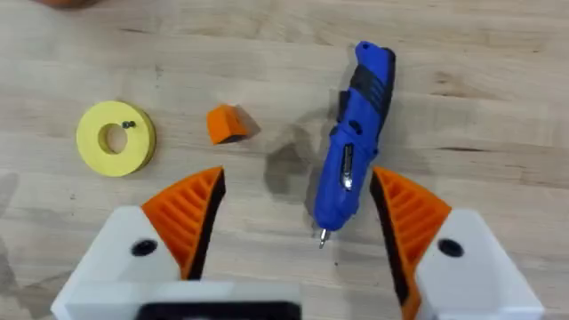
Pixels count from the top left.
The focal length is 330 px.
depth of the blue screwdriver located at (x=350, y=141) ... 34.3 cm.
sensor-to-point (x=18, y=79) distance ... 40.2 cm.
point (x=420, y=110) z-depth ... 37.6 cm.
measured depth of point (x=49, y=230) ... 41.6 cm.
